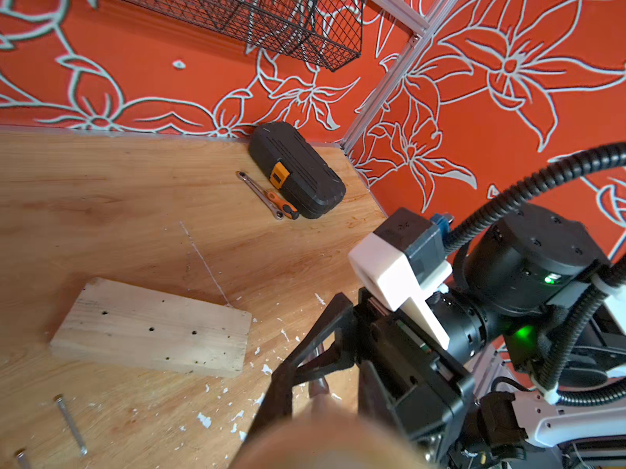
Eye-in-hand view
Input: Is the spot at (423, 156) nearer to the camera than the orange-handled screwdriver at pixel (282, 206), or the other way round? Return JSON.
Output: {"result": "orange-handled screwdriver at pixel (282, 206)"}
